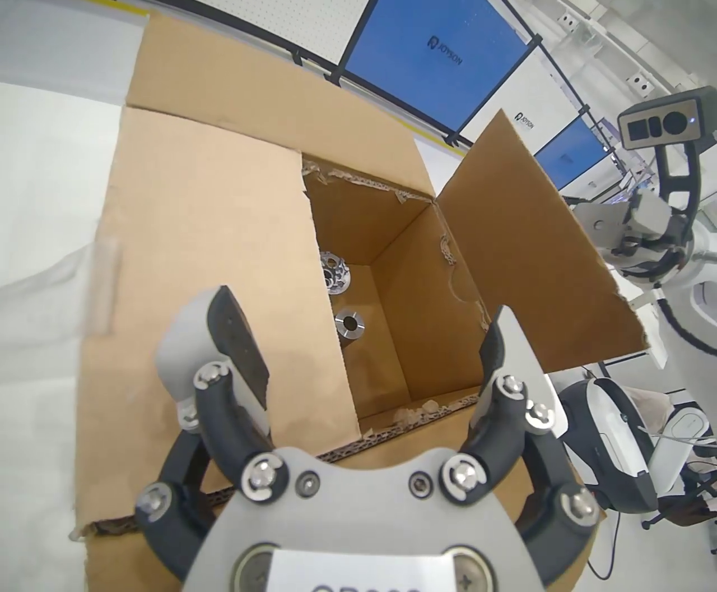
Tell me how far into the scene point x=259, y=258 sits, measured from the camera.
About 168 mm from the camera.
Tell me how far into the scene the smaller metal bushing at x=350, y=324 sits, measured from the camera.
About 343 mm from the camera.
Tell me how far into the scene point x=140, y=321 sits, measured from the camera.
About 118 mm from the camera.
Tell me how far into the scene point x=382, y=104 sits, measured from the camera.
About 2300 mm from the camera.
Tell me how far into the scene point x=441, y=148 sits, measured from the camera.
About 2685 mm from the camera.
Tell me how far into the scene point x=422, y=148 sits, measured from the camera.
About 2430 mm from the camera.
